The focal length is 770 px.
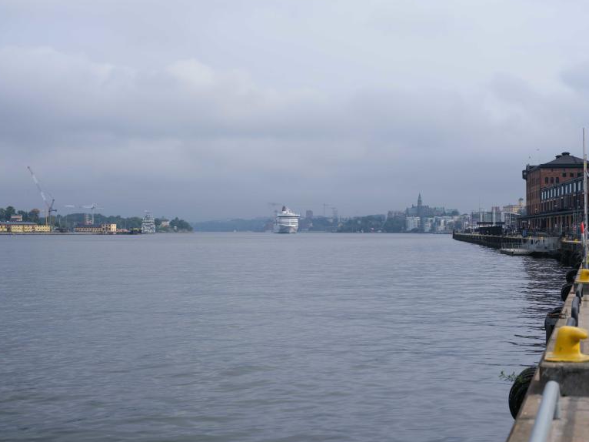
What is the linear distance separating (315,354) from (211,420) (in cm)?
934

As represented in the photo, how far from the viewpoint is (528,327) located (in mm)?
34585

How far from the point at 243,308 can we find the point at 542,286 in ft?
89.7

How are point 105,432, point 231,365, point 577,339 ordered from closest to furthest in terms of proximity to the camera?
point 577,339 < point 105,432 < point 231,365

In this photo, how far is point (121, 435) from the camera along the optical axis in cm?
1737

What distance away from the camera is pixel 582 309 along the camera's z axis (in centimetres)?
2182

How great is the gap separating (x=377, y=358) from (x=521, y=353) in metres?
5.25

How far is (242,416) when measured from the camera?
1885 cm

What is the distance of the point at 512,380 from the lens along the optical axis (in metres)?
21.7

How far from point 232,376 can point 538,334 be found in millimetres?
14729

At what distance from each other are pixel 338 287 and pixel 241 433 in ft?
141

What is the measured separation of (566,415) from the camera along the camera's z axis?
33.6 ft

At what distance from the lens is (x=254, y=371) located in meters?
24.5

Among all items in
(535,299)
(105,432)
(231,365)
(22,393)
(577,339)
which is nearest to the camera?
(577,339)

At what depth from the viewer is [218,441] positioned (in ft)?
55.5

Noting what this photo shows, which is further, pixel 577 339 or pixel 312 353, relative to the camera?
pixel 312 353

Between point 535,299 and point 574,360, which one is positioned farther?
point 535,299

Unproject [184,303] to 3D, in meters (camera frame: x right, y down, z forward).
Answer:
(-6.79, 5.13, 47.60)

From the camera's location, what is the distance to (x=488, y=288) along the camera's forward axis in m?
58.4

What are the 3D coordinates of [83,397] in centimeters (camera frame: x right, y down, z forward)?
(-579, 484, 2105)

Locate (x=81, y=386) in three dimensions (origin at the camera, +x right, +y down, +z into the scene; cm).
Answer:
(-624, 485, 2245)

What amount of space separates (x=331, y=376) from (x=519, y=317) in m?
18.2

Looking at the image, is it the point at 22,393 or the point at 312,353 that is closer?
the point at 22,393
